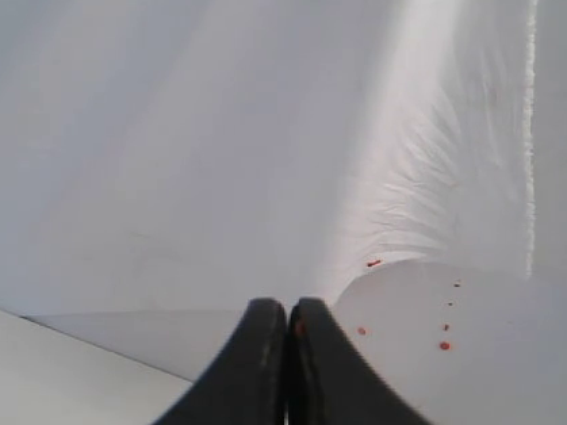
Question: Next, the distance between point x=138, y=394 and point x=107, y=119. Measure in inches.
Answer: 11.7

Question: hey which is further back, point x=138, y=394 or point x=320, y=169
Answer: point x=138, y=394

Question: How far into the scene is point x=107, y=119, counting from the camera in inches?
Answer: 27.5

Question: Find the distance between point x=548, y=287 and point x=252, y=228. Measure in inches.
Answer: 11.2

Question: Can you tell me which is farther away, point x=92, y=199 or point x=548, y=287?
Answer: point x=92, y=199

Question: how far is point x=460, y=409 from point x=92, y=199 in real life
Measure in inches.
Answer: 17.6

Question: is point x=252, y=228 closer than 50 inches to the camera
Answer: Yes.

Question: Determine whether point x=460, y=409 is located at a distance greater than 10 inches from the camera.
Answer: Yes.

